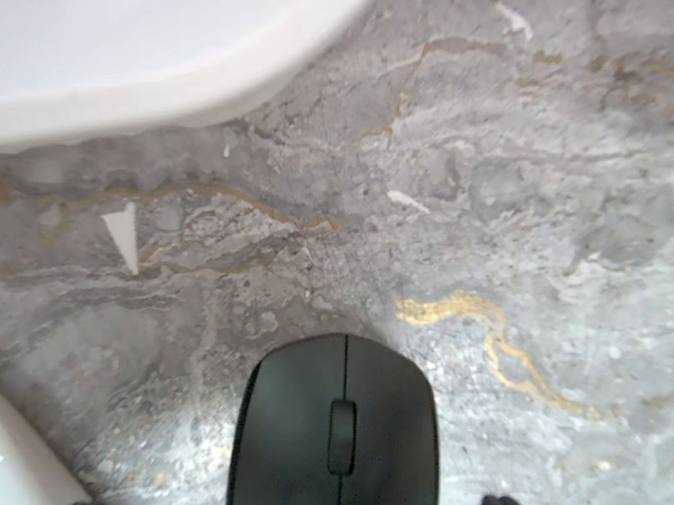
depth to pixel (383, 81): 12 centimetres
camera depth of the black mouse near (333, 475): 11 centimetres
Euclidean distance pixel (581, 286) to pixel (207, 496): 13 centimetres
